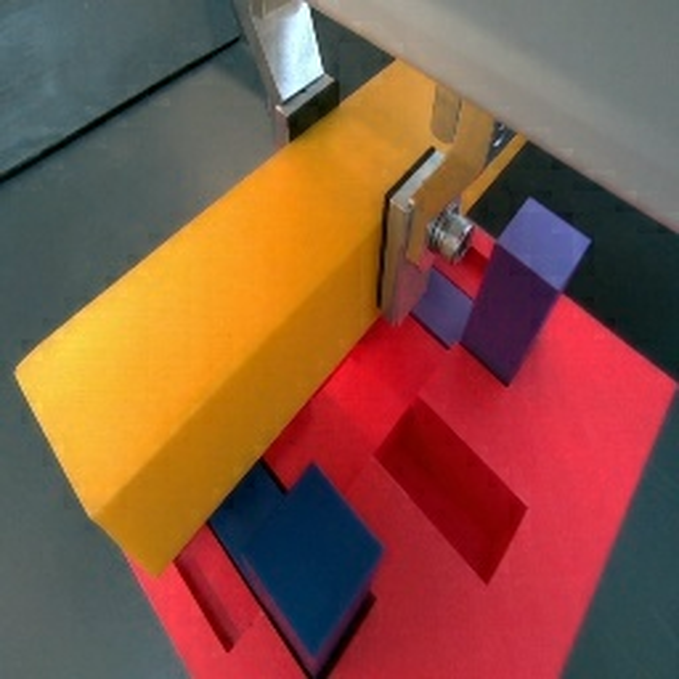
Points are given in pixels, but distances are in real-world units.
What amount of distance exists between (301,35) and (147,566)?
0.12 m

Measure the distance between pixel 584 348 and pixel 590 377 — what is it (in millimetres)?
14

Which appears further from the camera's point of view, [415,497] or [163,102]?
[163,102]

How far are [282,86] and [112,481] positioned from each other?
0.09 metres

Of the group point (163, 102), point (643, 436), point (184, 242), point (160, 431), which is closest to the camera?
point (160, 431)

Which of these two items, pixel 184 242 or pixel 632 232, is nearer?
pixel 184 242

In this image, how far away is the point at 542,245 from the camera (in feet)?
0.58

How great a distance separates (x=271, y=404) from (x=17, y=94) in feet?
1.26

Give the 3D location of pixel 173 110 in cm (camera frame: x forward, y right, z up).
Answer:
(39.3, -15.1, 16.4)

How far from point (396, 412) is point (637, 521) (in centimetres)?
15.3

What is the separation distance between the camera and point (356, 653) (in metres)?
0.16

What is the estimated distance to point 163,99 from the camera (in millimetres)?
401

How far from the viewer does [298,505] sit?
126 mm

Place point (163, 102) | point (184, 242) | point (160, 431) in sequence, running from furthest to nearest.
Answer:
point (163, 102) → point (184, 242) → point (160, 431)

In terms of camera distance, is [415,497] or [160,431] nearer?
[160,431]

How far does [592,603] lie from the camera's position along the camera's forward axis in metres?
0.22

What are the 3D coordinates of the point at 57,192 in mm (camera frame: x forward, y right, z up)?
(342, -230, 92)

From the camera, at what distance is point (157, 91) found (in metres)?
0.41

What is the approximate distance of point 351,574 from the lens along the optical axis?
0.387 feet

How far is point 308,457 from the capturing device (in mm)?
200

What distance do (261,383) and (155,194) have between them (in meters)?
0.29

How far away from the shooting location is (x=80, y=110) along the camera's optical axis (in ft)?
1.22

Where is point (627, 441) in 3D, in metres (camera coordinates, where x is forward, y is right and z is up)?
(0.196, 0.141, -0.037)
